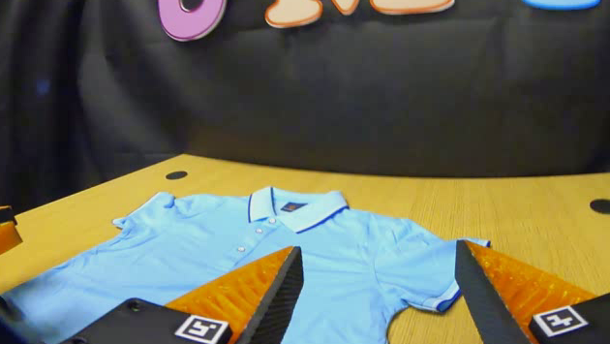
Can you tell how far the spot at 335,301 is from the camera? Use a full sentence. The distance from the camera to the spot at 335,301 is 29.6 centimetres.
Need the closer of the spot at 356,0 and the spot at 177,122 to the camera. Use a full sentence. Comparing the spot at 356,0 with the spot at 177,122, the nearer to the camera is the spot at 356,0.
quick check: the spot at 175,60 or the spot at 395,32 closer to cam? Use a full sentence. For the spot at 175,60 versus the spot at 395,32, closer to the camera is the spot at 395,32.
What's the as-the-crow-flies distance from the spot at 177,122 to the spot at 480,54? Use a full sentence. Taking depth into account, the spot at 177,122 and the spot at 480,54 are 72.7 centimetres apart.
Along the viewing direction, how far away is the spot at 403,81? Tell me briefly. The spot at 403,81 sits 51.0 centimetres from the camera.
